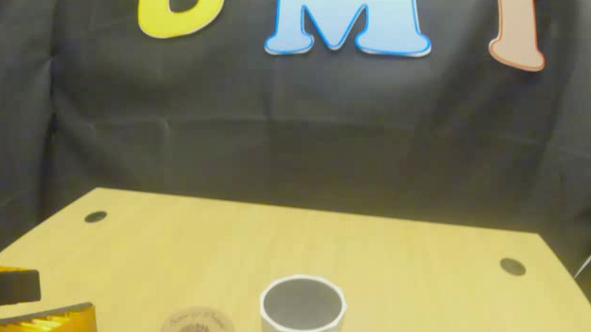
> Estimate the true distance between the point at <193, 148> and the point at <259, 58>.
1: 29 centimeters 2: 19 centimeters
1: 29 centimeters
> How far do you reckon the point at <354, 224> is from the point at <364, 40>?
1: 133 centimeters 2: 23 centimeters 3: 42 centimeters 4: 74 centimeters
3: 42 centimeters
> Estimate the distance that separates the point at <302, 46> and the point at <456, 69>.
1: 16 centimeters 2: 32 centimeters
2: 32 centimeters
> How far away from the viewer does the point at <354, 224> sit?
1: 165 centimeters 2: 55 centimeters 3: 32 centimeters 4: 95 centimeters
2: 55 centimeters
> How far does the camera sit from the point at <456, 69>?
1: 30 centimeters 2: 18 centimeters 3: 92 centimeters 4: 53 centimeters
4: 53 centimeters
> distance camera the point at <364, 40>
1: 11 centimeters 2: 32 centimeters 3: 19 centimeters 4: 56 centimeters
4: 56 centimeters
